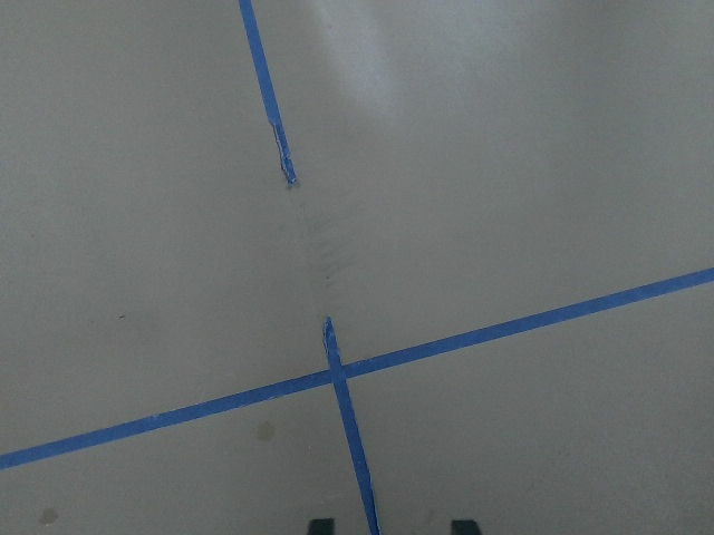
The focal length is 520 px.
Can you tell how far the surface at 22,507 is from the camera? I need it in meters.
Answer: 0.360 m
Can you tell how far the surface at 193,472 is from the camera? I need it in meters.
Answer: 0.366 m
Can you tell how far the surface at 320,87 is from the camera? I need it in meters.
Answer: 0.411 m
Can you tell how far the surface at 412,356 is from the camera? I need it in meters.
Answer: 0.380 m
